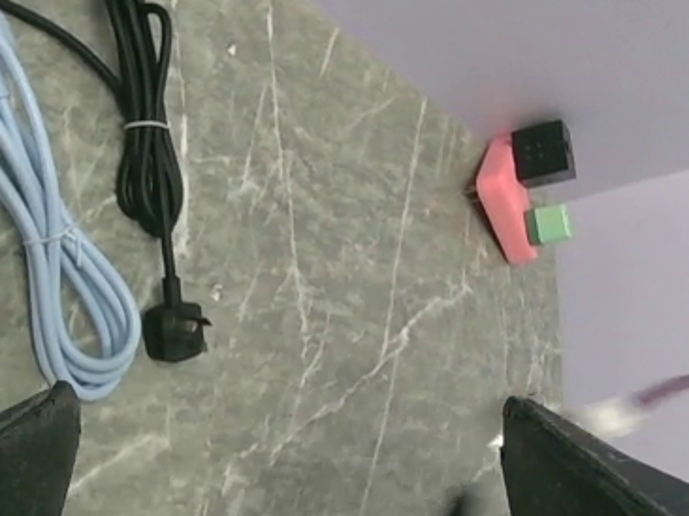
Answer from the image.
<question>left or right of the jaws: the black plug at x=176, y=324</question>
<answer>Left</answer>
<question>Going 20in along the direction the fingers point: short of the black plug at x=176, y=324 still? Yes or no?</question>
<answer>No</answer>
